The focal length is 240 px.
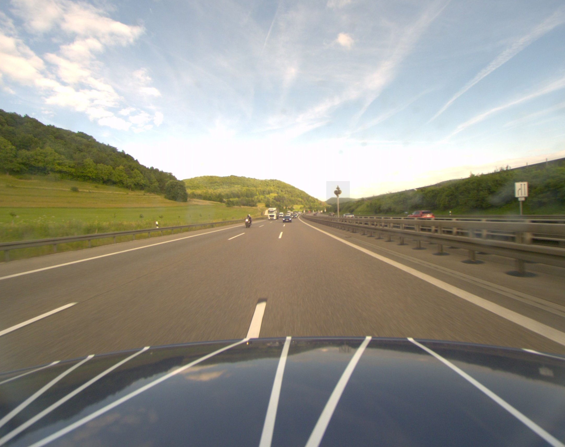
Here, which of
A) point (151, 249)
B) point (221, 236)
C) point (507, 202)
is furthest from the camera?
point (507, 202)

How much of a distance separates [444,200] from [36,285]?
49.3m

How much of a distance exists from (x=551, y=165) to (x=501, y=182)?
29.2 feet

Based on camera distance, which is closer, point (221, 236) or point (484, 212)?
point (221, 236)

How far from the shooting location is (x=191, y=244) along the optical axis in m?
15.0

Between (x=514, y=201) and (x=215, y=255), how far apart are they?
37414 mm

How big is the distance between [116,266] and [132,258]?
1.68m

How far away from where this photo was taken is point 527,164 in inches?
1290

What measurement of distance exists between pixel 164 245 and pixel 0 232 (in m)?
9.93

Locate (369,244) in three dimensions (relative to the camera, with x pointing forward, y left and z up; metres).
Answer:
(12.14, -4.50, -1.07)

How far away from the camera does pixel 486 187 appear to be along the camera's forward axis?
105 feet

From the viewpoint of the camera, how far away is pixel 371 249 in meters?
10.6

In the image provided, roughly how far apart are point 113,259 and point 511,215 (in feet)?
113

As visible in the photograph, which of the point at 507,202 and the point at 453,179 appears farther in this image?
the point at 453,179

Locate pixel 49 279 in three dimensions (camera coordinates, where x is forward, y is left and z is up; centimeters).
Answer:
(709, 673, -162)

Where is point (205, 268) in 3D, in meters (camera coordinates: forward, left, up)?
(7.83, 2.52, -1.46)

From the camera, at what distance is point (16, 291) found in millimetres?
6018

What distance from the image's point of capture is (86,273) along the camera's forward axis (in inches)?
300

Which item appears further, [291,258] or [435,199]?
[435,199]

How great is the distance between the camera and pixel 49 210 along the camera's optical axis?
2981 inches

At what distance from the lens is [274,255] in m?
9.90

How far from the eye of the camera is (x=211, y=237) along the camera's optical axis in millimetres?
18896

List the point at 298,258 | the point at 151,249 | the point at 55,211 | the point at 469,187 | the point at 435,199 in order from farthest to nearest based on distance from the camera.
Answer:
the point at 55,211
the point at 435,199
the point at 469,187
the point at 151,249
the point at 298,258
